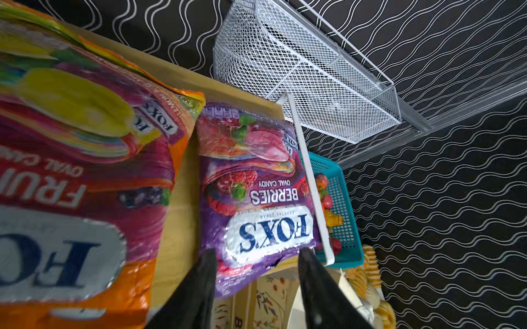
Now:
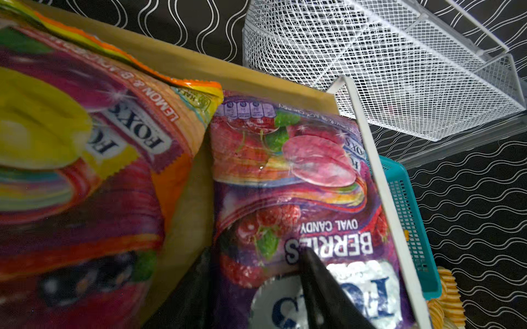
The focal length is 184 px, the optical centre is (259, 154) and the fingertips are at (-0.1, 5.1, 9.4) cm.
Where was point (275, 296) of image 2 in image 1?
[242, 221]
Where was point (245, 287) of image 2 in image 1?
[224, 215]
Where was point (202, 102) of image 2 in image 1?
[193, 105]
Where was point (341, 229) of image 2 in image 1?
[281, 185]
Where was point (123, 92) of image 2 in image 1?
[149, 95]
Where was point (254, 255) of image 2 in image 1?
[229, 197]
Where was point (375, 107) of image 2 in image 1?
[313, 116]
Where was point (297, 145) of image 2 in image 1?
[253, 136]
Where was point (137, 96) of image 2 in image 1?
[157, 98]
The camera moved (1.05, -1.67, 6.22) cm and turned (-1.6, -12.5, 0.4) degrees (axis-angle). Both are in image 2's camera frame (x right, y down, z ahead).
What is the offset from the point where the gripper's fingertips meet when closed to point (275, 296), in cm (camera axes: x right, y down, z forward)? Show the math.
Match in image 1: (242, 221)
Lens distortion: small
Without the rotation = (242, 221) rotated by (1.6, 12.5, -0.4) degrees = (283, 215)
Disparity in y = 215 - 296 = -81 px
Pixels from centre = 215 - 154 = 61 px
Depth = (focal length * move down - pixels from centre * move ahead) / disparity = (184 * (-1.67) - 61 * 6.22) / (-81) = (-307.28 - 379.42) / (-81) = -686.7 / (-81) = 8.5 cm
Right of the camera: about 0.8 cm
Down from the camera: about 6.1 cm
From the fingertips = (right, down, depth) - fingertips = (0.8, 6.1, 8.5) - (-0.1, 5.1, 9.4) = (0.9, 1.0, -0.9) cm
Would the fingertips close on that exact spot? yes
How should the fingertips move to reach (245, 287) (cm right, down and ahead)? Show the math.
Match in image 1: (224, 215)
Lens distortion: small
Without the rotation = (224, 215) rotated by (1.6, 12.5, -0.4) degrees = (265, 208)
Disparity in y = 208 - 287 = -79 px
Pixels from centre = 208 - 154 = 54 px
Depth = (focal length * move down - pixels from centre * move ahead) / disparity = (184 * (-1.67) - 54 * 6.22) / (-79) = (-307.28 - 335.88) / (-79) = -643.16 / (-79) = 8.1 cm
Right of the camera: about -0.6 cm
Down from the camera: about 5.5 cm
From the fingertips = (right, down, depth) - fingertips = (-0.6, 5.5, 8.1) - (-0.1, 5.1, 9.4) = (-0.5, 0.4, -1.3) cm
Would the fingertips close on that exact spot? yes
